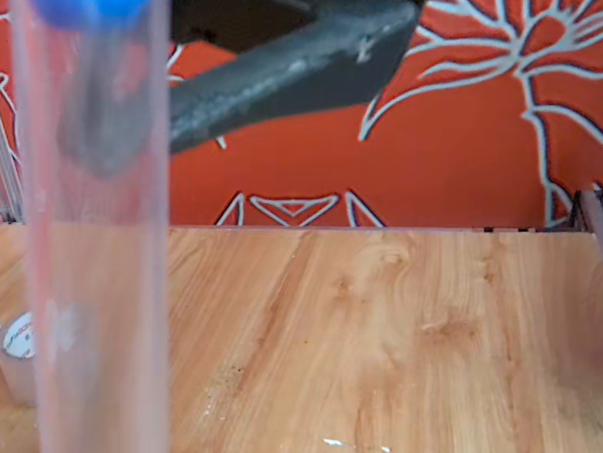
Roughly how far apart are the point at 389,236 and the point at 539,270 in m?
0.135

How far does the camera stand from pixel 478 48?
0.664 m

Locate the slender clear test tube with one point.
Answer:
[95, 335]

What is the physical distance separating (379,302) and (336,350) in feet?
0.252

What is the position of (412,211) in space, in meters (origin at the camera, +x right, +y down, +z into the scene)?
(0.116, -0.012, 0.743)

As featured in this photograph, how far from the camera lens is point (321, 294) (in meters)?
0.571

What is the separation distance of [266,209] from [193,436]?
39.5cm

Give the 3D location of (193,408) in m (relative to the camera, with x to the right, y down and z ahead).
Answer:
(-0.082, 0.132, 0.439)

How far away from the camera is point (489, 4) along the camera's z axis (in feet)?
2.125

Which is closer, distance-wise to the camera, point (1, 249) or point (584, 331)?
point (584, 331)

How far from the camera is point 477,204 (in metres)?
0.728

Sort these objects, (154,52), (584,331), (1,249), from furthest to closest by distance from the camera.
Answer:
(1,249) → (584,331) → (154,52)

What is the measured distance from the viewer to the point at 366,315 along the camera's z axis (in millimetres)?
540

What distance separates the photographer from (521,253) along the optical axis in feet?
2.007

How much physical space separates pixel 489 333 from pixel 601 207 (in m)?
0.236

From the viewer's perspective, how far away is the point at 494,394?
0.453m

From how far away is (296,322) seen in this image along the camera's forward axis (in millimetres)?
533

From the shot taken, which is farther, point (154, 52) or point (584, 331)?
point (584, 331)
